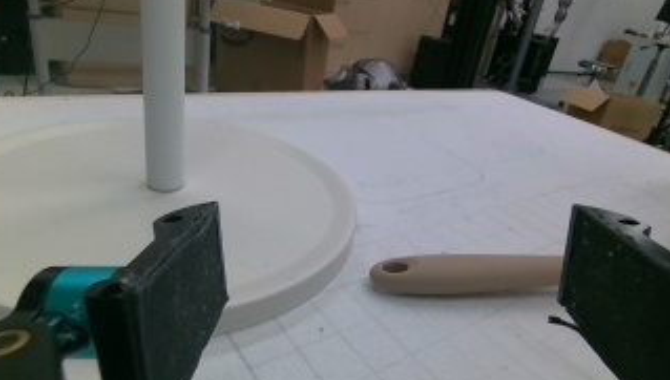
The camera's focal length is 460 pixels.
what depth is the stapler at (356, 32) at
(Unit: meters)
I can't find the stapler in this picture.
